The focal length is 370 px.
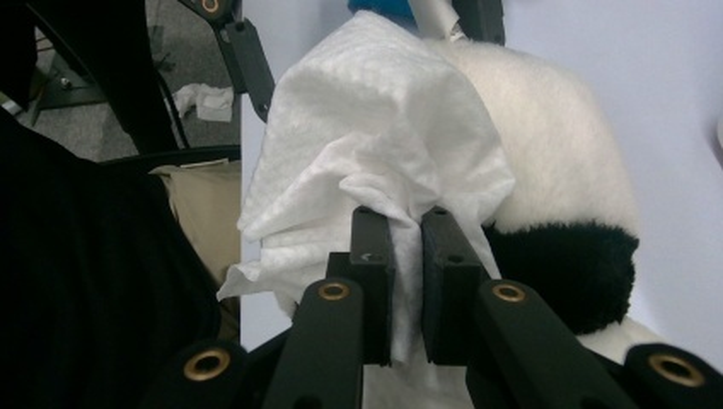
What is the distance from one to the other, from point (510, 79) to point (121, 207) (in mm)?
328

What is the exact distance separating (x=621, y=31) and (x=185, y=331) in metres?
0.438

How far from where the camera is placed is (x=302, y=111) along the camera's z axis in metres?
0.106

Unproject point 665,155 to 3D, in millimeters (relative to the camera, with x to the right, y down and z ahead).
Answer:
(209, -33, 252)

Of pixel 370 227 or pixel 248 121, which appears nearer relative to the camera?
pixel 370 227

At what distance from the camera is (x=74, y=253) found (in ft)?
0.892

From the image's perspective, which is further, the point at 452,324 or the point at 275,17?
the point at 275,17

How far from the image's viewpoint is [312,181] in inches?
3.84

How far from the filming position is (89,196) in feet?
1.011

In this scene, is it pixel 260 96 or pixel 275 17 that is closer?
pixel 260 96

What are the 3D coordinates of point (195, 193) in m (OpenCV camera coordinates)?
(-0.159, -0.011, 0.354)

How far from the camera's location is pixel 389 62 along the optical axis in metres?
0.092

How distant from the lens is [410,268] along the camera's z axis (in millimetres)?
91

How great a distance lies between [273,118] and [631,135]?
26.5 centimetres

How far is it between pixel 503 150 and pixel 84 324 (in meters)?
0.298

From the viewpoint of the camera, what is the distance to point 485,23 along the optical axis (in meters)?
0.137

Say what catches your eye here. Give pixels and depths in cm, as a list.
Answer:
- white wipe (375, 135): 9.5 cm

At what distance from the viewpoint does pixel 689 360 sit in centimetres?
5.4
